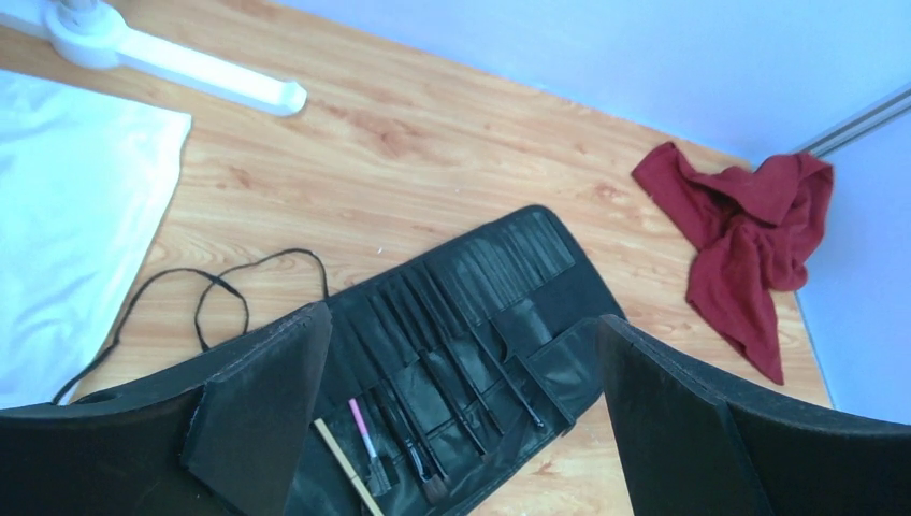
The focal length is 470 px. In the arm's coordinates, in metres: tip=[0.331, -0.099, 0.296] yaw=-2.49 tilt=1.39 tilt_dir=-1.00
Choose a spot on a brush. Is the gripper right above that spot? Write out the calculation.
Brush: pixel (377, 481)
Where the gripper would land: (326, 432)
Error right in the image: about 0.047 m
Error up in the image: about -0.033 m
Image right, in the arm's axes = (cos(yaw), sin(yaw)) = (cos(-2.49), sin(-2.49)) = (-0.795, -0.606)
Image up, in the arm's axes = (-sin(yaw), cos(yaw)) = (0.606, -0.795)
Move = error right * image right + error up * image up = 0.047 * (-0.795, -0.606) + (-0.033) * (0.606, -0.795) = (-0.057, -0.002) m
Goal = tip + move = (0.331, -0.099) + (-0.057, -0.002) = (0.274, -0.101) m
Distance to move = sqrt((-0.057)^2 + (-0.002)^2) = 0.057 m
Lined up (within 0.02 m)? 0.057 >= 0.02, so no
